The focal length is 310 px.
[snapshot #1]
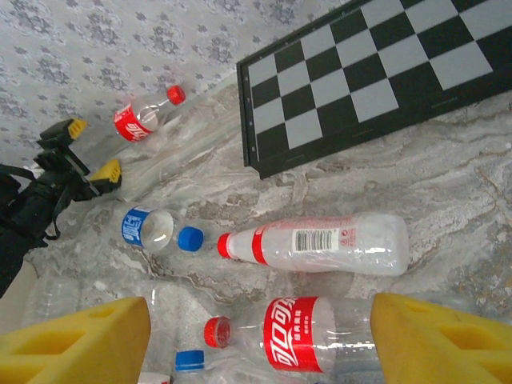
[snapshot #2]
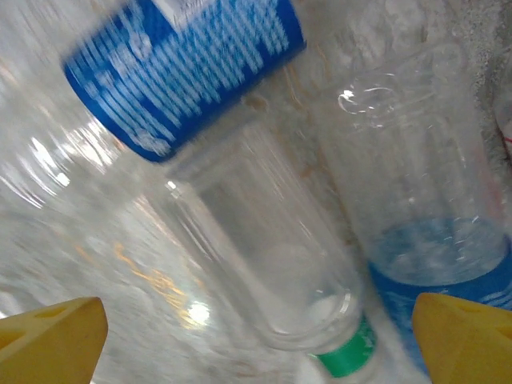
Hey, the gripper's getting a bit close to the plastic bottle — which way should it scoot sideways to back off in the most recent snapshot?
Left.

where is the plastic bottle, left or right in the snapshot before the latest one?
Right.

